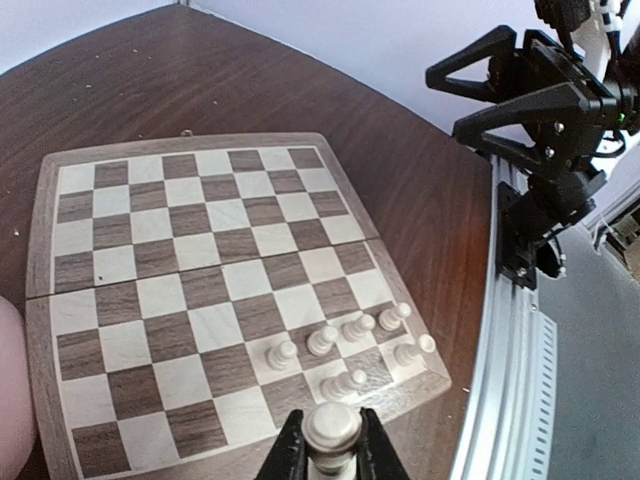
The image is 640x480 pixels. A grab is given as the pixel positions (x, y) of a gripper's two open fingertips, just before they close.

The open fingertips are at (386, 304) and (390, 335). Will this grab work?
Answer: Yes

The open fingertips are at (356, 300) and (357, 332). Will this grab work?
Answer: No

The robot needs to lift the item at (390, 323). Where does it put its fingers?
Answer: [[370, 322], [409, 318]]

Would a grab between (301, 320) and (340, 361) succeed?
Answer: Yes

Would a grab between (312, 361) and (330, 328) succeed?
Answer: Yes

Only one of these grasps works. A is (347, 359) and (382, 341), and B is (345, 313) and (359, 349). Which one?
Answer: B

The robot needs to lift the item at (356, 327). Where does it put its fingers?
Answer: [[336, 300], [374, 361]]

